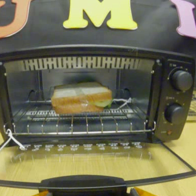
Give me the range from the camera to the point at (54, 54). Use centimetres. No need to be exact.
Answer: Approx. 23 cm
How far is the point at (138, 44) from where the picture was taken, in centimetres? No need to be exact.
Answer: Approx. 77 cm
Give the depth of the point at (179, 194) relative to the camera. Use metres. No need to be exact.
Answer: Approx. 0.16 m
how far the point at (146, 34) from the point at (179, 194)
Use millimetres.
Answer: Approx. 802 mm
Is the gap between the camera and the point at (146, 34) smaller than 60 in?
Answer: Yes
